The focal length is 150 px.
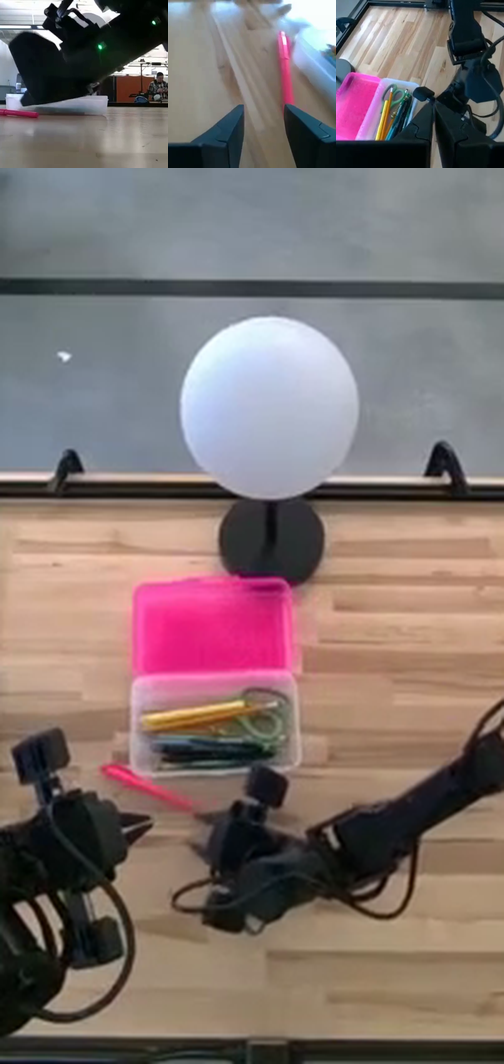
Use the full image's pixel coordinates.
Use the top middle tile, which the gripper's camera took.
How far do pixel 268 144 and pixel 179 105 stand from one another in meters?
0.081

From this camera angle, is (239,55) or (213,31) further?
(213,31)

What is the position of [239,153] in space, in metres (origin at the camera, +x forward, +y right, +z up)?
(0.082, -0.007, -0.038)

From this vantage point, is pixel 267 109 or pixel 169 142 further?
pixel 267 109

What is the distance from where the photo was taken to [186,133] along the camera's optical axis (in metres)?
0.115

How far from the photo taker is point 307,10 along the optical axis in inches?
11.71

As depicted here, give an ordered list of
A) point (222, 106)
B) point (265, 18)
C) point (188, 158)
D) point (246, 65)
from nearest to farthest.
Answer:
point (188, 158)
point (222, 106)
point (246, 65)
point (265, 18)

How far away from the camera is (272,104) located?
5.62 inches

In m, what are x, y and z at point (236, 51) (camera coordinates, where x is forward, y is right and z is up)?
(0.189, -0.019, 0.040)

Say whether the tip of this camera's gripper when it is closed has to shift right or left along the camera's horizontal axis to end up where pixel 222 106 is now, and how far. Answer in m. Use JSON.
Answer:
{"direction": "left", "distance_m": 0.035}

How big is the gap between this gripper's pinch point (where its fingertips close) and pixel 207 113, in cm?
5.0

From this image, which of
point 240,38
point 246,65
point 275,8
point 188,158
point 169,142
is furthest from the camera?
point 275,8

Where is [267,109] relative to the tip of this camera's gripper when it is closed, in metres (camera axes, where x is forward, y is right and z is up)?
(0.029, 0.005, -0.004)

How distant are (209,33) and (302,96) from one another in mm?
148

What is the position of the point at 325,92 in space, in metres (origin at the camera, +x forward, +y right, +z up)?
(0.156, 0.074, -0.008)

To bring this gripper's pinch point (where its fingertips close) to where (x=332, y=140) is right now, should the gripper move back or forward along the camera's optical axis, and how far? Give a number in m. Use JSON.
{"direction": "back", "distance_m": 0.051}

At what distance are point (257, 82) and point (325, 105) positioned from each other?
69 millimetres

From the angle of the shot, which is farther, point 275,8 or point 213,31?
point 275,8

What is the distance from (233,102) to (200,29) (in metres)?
0.131

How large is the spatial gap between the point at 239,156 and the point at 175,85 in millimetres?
97

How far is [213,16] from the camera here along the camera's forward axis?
0.784 ft

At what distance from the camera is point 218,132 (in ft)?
0.216

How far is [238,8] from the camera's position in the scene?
10.66 inches

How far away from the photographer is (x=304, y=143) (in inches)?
2.84

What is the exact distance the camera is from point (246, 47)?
0.197 m

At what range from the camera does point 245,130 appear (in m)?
0.122

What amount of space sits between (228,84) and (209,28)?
0.356 ft
